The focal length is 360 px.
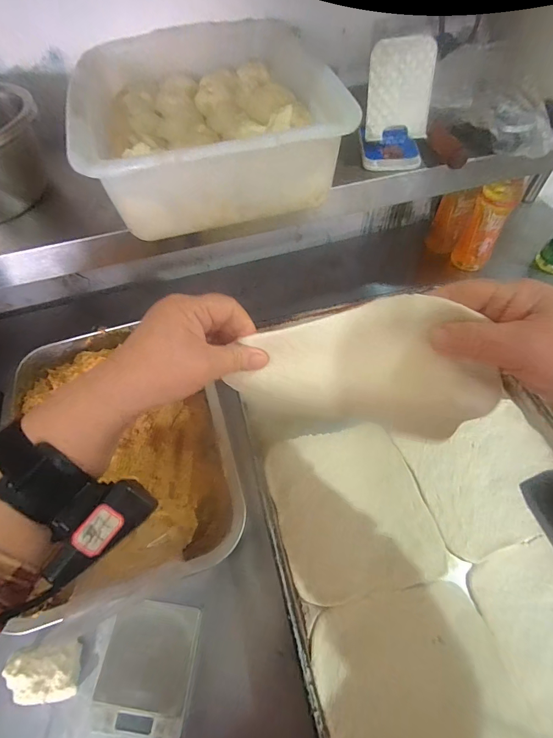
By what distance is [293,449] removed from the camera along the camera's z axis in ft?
1.577

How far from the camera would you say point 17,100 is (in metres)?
0.418

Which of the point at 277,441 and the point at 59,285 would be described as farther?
the point at 59,285

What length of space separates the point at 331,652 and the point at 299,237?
76.3 cm

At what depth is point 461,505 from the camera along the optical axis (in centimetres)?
44.2

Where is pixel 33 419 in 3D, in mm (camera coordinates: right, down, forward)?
(-148, 31, 217)

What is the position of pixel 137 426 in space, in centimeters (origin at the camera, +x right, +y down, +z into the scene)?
(-18.3, 7.5, 46.6)

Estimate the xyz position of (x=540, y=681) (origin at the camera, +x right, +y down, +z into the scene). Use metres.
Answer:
(0.266, 0.314, 0.357)

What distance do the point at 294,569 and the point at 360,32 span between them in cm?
78.1

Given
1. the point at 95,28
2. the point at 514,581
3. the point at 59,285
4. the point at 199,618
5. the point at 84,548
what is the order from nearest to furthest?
the point at 84,548, the point at 514,581, the point at 199,618, the point at 95,28, the point at 59,285

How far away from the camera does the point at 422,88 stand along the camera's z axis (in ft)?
1.335

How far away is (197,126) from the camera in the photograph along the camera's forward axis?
1.347ft

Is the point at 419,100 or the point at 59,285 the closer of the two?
the point at 419,100

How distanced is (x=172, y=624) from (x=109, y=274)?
0.658m

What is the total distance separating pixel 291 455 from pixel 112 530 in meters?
0.277

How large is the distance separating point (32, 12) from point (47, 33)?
0.091 feet

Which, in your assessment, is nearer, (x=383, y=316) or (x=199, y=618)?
(x=383, y=316)

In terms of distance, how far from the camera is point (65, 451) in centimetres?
21.4

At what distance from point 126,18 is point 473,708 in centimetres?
103.2

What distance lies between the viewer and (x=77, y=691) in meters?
0.404

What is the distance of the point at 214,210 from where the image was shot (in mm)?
349

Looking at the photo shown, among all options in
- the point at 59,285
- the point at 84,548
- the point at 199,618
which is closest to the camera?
the point at 84,548

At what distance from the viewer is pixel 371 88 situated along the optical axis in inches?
16.23
